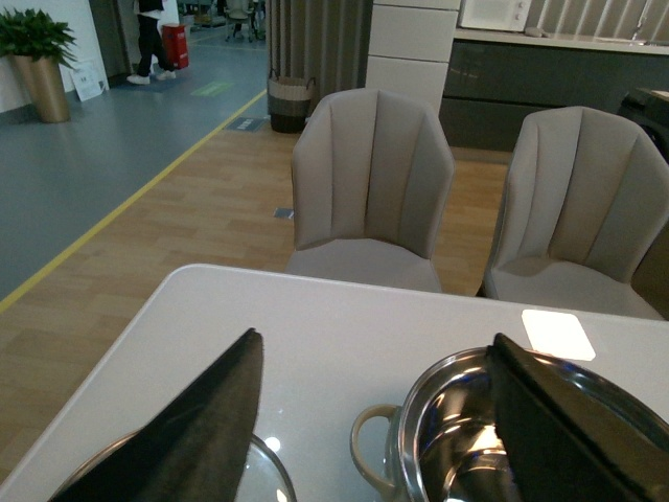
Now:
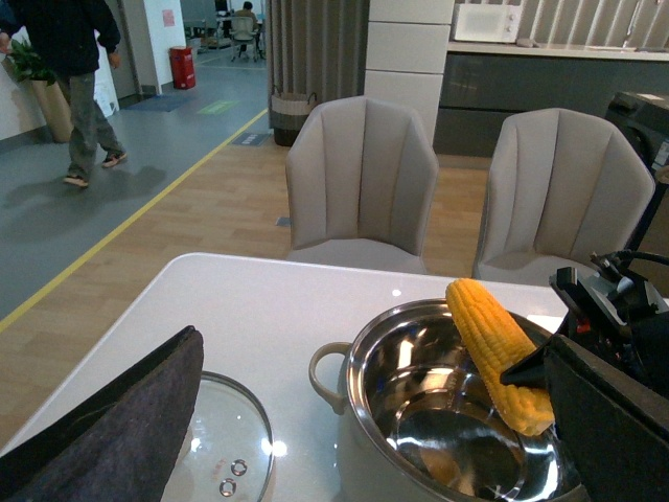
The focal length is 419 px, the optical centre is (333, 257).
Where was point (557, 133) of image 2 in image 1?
[580, 133]
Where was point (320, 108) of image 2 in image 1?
[328, 99]
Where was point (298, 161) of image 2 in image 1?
[304, 157]
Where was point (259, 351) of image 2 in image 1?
[275, 388]
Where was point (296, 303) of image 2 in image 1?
[312, 327]
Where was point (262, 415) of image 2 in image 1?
[285, 478]
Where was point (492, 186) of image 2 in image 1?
[510, 189]
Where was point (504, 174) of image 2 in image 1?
[523, 176]
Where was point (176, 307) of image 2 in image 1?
[178, 331]
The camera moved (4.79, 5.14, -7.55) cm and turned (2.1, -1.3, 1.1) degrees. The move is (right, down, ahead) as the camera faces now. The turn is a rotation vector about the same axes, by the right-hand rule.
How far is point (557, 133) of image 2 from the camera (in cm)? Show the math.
Same point in image 1: (580, 133)
Lens distortion: small
Corrected for the turn = (580, 133) rotated by (-2.1, 1.3, -1.1) degrees = (588, 143)
Disparity in x = 588 - 557 = 31 px
Pixels from centre = 588 - 333 = 255 px
Depth = (focal length · move right - pixels from centre · move ahead) / disparity = (419 · 4.79 - 255 · (-7.55)) / 31 = (2007.01 - (-1925.25)) / 31 = 3932.26 / 31 = 126.8 cm
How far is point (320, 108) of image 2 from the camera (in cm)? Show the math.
Same point in image 1: (328, 99)
Lens distortion: small
Corrected for the turn = (328, 99) rotated by (-2.1, 1.3, -1.1) degrees = (335, 116)
Disparity in x = 335 - 320 = 15 px
Pixels from centre = 335 - 333 = 2 px
Depth = (focal length · move right - pixels from centre · move ahead) / disparity = (419 · 4.79 - 2 · (-7.55)) / 15 = (2007.01 - (-15.1)) / 15 = 2022.11 / 15 = 134.8 cm
